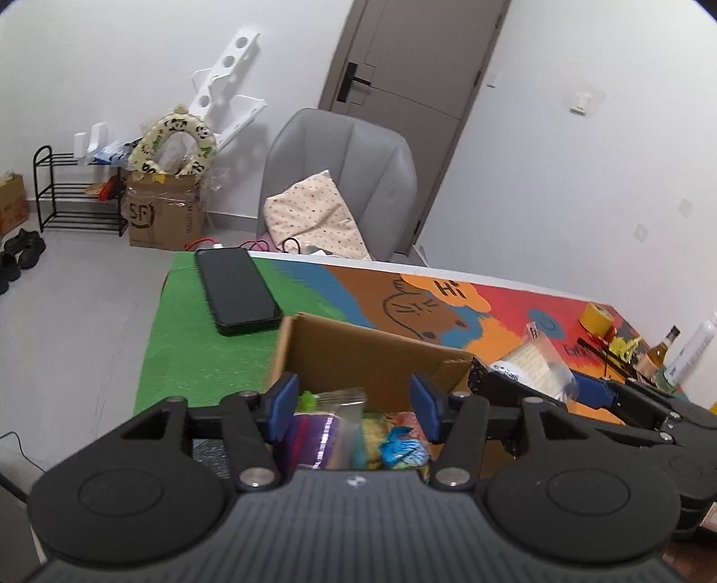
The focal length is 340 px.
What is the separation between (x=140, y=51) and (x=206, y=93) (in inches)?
20.60

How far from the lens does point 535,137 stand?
1.26 metres

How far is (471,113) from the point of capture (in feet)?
5.65

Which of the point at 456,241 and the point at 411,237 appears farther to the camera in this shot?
the point at 411,237

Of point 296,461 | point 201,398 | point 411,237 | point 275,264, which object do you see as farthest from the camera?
point 411,237

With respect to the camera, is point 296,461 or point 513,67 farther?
point 513,67

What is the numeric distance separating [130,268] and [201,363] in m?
1.47

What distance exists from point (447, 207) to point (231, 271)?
1.78 meters

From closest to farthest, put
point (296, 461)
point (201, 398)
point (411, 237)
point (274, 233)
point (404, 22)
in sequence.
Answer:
1. point (296, 461)
2. point (201, 398)
3. point (274, 233)
4. point (404, 22)
5. point (411, 237)

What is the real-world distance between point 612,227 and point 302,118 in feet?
3.67

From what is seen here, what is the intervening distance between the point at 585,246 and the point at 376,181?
0.82 m

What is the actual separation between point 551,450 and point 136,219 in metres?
1.81

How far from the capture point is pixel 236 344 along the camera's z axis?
32.4 centimetres

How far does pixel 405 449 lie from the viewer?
0.22 meters

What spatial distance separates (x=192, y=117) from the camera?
1.17 meters

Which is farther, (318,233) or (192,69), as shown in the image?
(192,69)

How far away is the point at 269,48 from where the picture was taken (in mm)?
1311

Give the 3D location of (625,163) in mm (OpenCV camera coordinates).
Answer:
(973, -490, 827)

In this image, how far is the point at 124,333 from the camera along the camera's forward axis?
1.09 m

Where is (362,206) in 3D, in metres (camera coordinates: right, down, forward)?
(0.026, -0.300, 1.052)

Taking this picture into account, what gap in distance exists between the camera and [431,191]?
2.07 m

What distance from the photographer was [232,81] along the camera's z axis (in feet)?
4.52

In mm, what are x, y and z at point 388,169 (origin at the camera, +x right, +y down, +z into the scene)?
(105, -409, 994)
